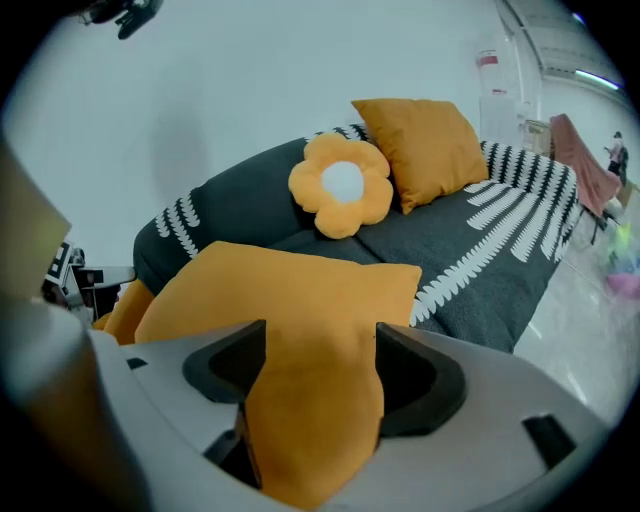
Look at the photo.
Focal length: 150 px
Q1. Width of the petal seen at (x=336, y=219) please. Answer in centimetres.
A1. 12 cm.

